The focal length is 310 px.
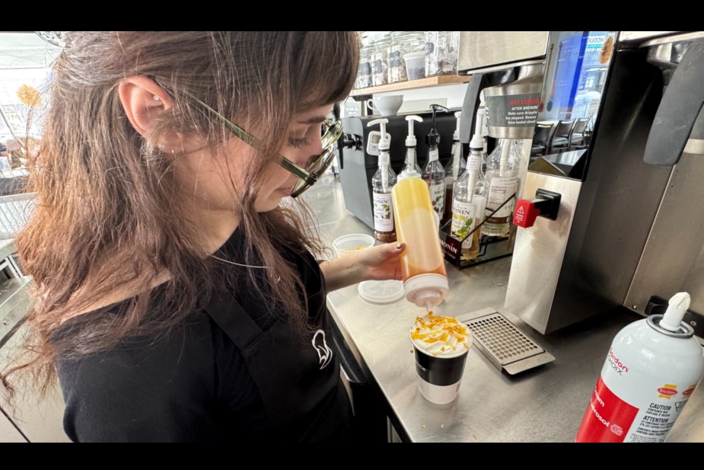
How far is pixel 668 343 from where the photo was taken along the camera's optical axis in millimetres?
357

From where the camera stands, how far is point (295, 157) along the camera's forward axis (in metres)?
0.54

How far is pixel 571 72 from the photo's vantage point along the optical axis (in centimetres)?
52

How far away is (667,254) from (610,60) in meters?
0.44

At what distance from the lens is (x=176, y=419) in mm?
417

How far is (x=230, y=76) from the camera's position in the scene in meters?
0.41

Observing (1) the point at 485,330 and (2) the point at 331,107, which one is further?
(1) the point at 485,330

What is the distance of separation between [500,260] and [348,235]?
1.93 ft

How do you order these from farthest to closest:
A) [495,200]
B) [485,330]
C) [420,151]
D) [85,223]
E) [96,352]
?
[420,151] → [495,200] → [485,330] → [85,223] → [96,352]

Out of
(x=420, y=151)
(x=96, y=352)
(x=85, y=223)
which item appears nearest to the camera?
(x=96, y=352)

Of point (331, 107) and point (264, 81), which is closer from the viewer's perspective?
point (264, 81)

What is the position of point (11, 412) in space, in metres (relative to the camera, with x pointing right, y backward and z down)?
(-1.37, -1.25, 0.71)

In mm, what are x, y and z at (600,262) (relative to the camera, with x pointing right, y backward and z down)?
(525, -638, 58)

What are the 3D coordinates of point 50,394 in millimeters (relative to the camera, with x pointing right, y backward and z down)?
(-1235, -1275, 656)

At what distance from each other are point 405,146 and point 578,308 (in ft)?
2.57

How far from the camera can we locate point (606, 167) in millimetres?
542

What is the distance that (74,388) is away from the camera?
0.39m

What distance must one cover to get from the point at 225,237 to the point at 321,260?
1.29 feet

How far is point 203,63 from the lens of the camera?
1.31 feet

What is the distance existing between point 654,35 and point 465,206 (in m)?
0.56

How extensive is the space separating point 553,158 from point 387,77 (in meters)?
1.16

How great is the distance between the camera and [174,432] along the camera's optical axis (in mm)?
416

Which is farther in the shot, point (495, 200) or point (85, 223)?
point (495, 200)
